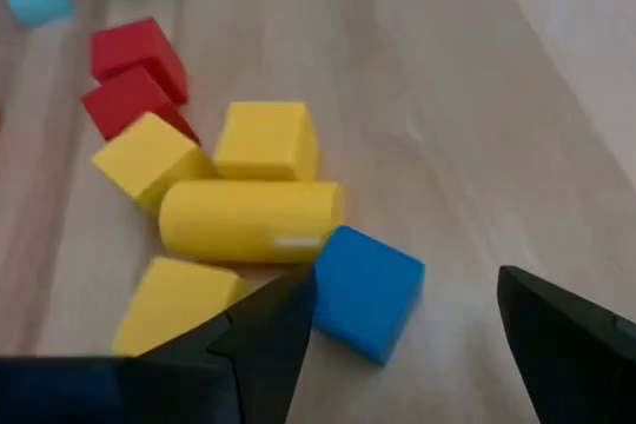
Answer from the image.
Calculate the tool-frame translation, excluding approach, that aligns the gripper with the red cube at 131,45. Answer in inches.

left by 4.7 inches, up by 2.6 inches

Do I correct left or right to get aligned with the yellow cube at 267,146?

left

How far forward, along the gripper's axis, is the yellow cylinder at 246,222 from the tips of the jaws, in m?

0.025 metres

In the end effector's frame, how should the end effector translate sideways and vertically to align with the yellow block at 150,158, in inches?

left by 3.6 inches, up by 1.0 inches

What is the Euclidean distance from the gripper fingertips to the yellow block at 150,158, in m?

0.105 metres

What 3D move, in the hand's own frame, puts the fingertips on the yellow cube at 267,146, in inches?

left by 1.9 inches, up by 1.2 inches, forward by 1.7 inches

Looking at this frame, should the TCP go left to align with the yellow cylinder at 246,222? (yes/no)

yes

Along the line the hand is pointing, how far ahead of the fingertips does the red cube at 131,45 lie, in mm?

91 millimetres

